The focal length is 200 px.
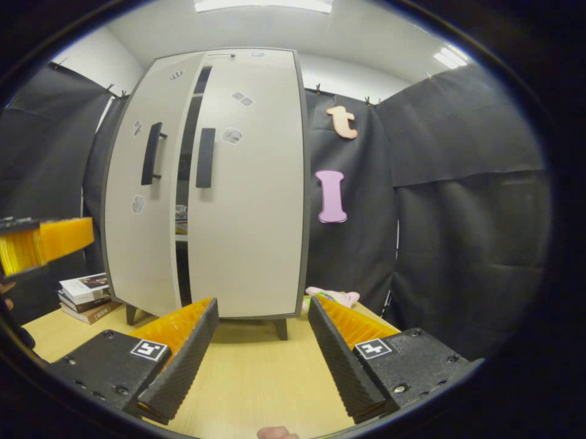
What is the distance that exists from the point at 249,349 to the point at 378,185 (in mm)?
1082

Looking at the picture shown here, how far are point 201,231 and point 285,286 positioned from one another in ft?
0.749

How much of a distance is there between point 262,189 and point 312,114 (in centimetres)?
90.2

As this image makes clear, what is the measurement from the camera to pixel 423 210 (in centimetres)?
87.8

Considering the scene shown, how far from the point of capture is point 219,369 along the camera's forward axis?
28.7 centimetres

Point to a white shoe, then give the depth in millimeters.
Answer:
[181, 218], 403 millimeters

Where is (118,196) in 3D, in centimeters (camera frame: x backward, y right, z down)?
(-29.4, -37.3, -6.3)

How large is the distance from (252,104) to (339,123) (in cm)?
81.8

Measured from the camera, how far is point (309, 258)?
39.20 inches

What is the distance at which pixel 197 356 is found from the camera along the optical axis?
7.6 centimetres

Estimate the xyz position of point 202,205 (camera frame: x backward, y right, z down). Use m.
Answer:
(-0.354, -0.177, -0.032)

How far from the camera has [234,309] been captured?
0.380 meters

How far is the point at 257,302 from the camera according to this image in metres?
0.395

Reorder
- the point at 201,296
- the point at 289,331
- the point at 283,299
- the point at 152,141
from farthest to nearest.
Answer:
the point at 289,331 > the point at 283,299 > the point at 201,296 > the point at 152,141

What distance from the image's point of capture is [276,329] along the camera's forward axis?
49.9cm

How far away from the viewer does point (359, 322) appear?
0.102m

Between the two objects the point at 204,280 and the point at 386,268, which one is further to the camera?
the point at 386,268

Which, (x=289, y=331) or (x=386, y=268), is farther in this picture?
(x=386, y=268)

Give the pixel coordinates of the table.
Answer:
(257, 372)

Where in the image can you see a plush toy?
(334, 297)
